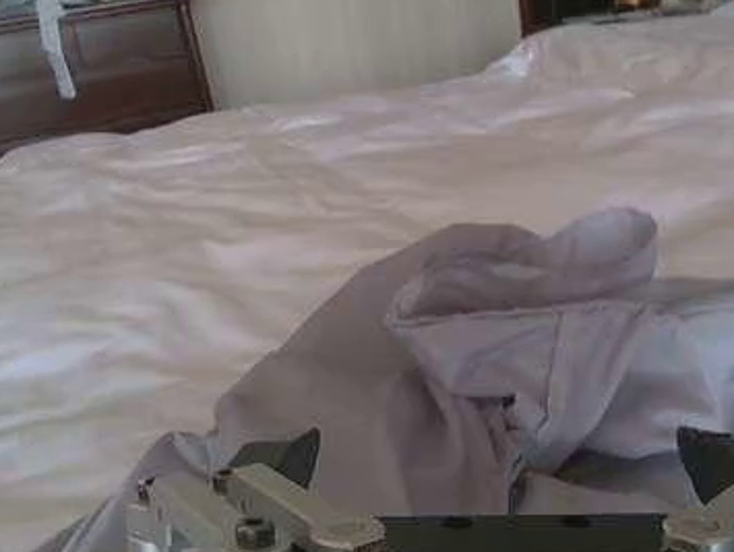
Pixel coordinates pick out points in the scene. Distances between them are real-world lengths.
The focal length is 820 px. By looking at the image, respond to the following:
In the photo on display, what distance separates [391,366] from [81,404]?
0.944ft

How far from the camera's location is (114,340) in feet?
2.20

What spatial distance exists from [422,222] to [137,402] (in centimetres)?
36.7

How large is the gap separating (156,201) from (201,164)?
19.8 centimetres

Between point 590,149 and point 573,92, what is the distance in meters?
0.41

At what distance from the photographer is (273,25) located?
11.923ft

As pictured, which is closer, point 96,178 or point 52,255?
point 52,255

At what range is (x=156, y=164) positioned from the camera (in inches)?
53.58

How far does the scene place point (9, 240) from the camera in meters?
1.03

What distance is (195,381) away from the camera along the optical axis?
0.59 meters

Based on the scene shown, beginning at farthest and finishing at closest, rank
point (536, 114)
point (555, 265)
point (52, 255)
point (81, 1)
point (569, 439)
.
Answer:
point (81, 1) → point (536, 114) → point (52, 255) → point (555, 265) → point (569, 439)

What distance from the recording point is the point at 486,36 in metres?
3.93

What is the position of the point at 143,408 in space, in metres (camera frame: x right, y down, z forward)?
(-0.149, 0.089, 0.568)

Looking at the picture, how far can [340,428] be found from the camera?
1.124 feet

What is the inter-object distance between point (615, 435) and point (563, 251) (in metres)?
0.15

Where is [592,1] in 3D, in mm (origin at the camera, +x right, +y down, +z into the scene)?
(1092, -1337, 3828)

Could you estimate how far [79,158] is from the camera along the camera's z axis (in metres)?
1.51

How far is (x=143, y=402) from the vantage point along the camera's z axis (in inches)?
22.62

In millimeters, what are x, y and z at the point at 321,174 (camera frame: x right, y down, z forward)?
(-59, -135, 1096)

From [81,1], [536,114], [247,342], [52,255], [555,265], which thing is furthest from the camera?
[81,1]

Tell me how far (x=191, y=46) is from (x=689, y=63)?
223.6 cm

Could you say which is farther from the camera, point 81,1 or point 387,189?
point 81,1

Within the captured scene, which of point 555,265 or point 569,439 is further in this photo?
point 555,265
